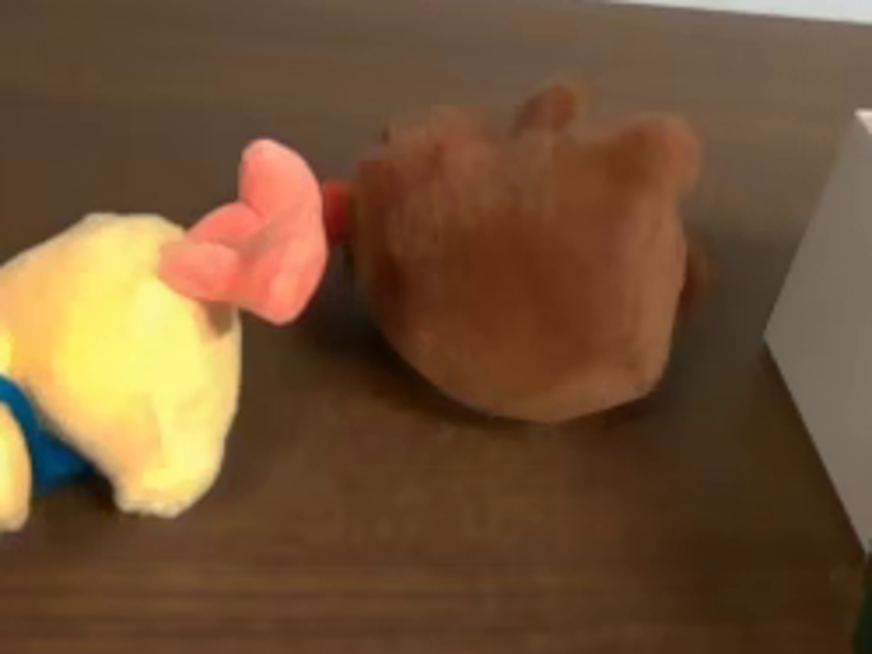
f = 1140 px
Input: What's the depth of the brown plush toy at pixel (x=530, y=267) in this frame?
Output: 325 mm.
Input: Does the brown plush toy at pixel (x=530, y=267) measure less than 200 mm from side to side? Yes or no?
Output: Yes.
